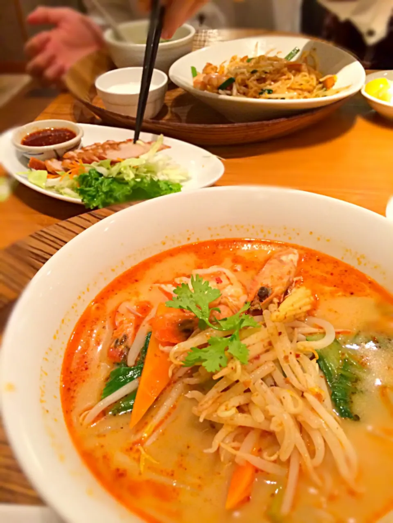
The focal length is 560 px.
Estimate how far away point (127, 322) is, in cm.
42.3
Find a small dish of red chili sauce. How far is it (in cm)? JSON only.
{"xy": [47, 138], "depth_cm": 61.6}
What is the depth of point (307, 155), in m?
0.608
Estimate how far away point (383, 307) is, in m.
0.426
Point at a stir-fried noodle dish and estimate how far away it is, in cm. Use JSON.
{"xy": [267, 77], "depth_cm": 68.0}
